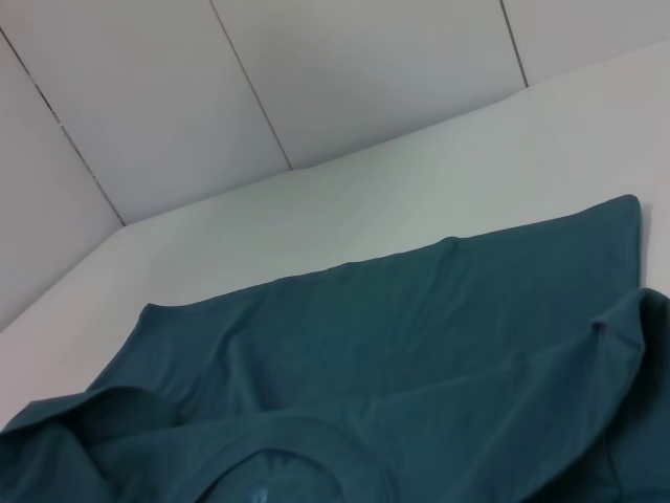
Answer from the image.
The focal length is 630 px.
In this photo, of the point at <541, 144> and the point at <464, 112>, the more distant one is the point at <464, 112>.
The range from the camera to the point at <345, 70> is 0.96 m.
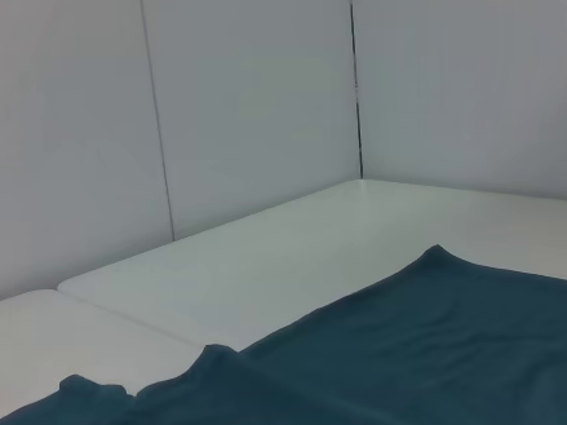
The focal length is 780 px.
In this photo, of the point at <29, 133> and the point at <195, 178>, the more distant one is the point at <195, 178>.
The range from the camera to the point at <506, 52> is 1.11 m.
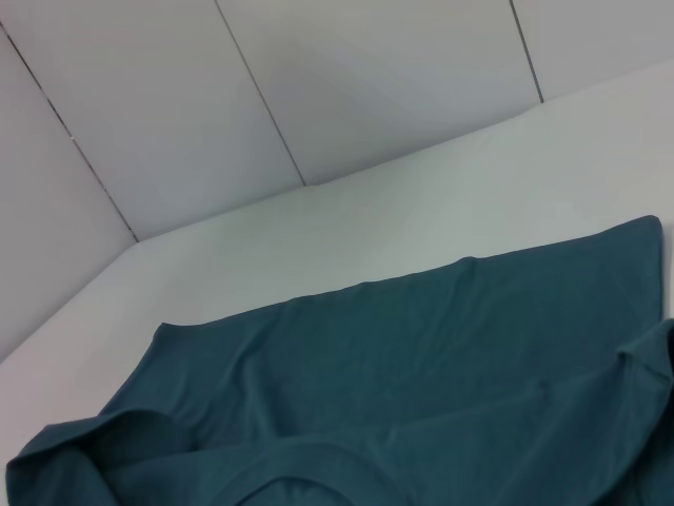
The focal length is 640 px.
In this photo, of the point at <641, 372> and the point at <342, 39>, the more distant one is the point at <342, 39>.
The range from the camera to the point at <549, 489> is 0.31 m.
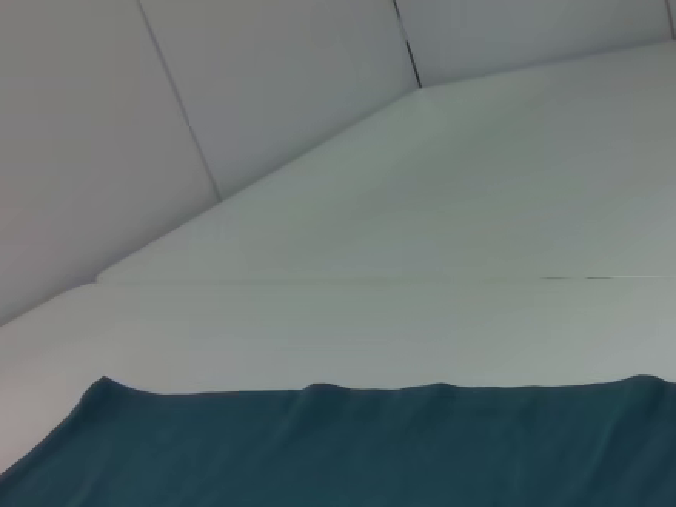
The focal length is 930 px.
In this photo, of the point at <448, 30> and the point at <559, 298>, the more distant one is the point at <448, 30>.
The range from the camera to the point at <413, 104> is 1.26 m.
